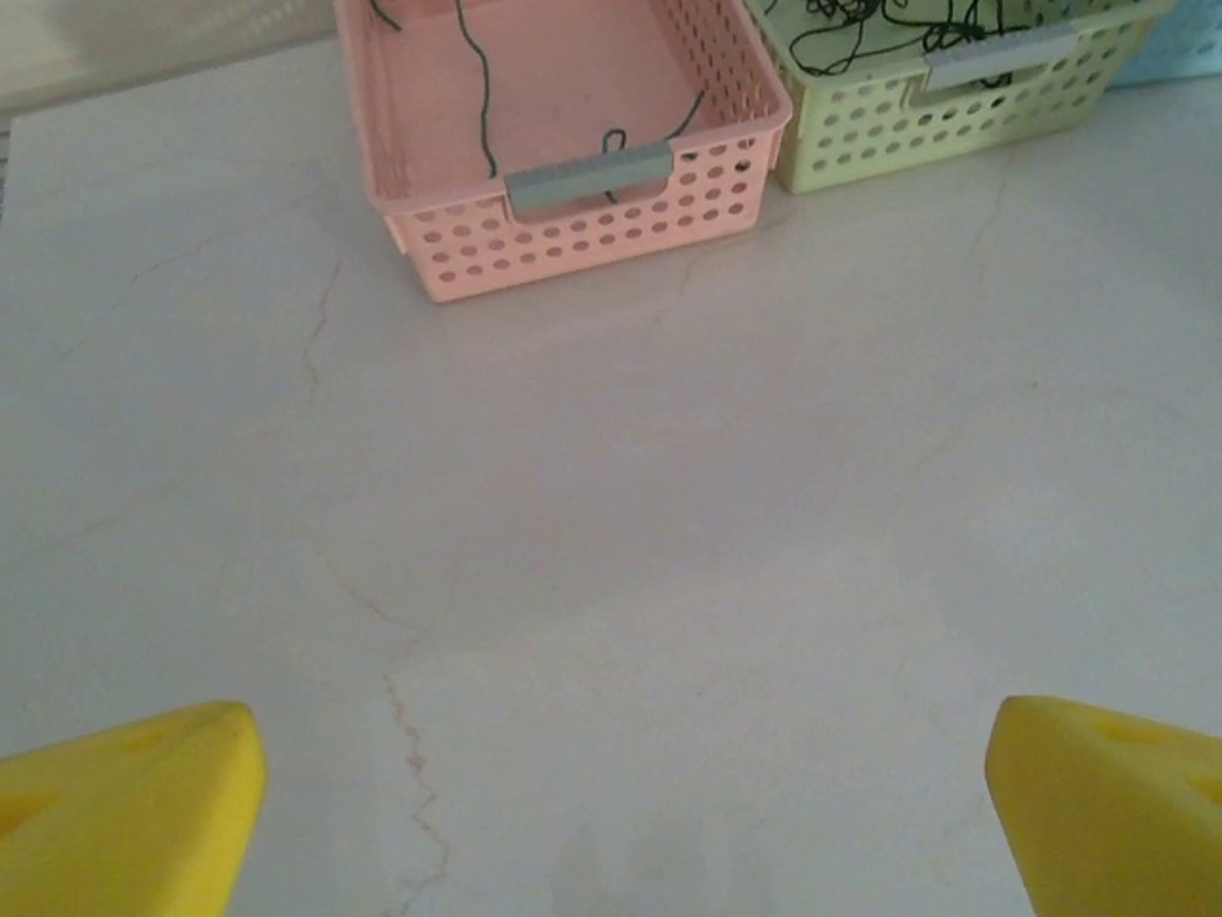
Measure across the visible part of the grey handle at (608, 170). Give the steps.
Actual size ≈ 7.9 cm
Opposite edges: (508, 195), (673, 155)
Size in pixels = √((673 - 508)² + (195 - 155)²) = 170 px
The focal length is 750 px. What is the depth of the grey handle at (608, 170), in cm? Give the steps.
Distance = focal length · actual size / size in pixels = 750 · 7.9 / 170 = 34.9 cm
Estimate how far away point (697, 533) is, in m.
0.351
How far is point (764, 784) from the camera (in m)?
0.300
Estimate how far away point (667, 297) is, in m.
0.414
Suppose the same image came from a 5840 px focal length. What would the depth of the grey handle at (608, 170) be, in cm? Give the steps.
Distance = focal length · actual size / size in pixels = 5840 · 7.9 / 170 = 271.4 cm
